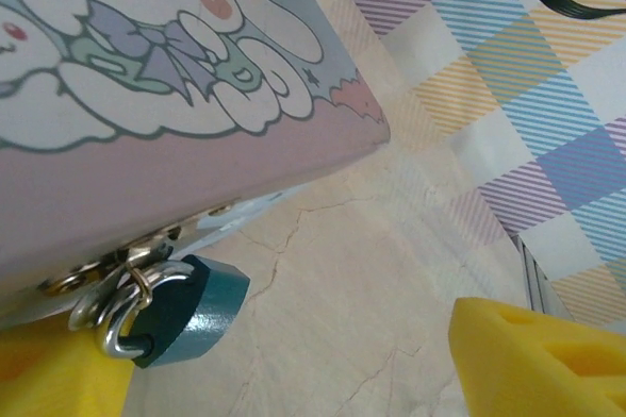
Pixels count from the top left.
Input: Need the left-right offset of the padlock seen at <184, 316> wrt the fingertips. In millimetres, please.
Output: Close to 22 millimetres to the left.
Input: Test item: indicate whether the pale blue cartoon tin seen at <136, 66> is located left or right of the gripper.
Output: For the pale blue cartoon tin seen at <136, 66>, it's left.
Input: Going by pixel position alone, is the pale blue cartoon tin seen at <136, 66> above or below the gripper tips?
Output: The pale blue cartoon tin seen at <136, 66> appears above the gripper tips in the picture.
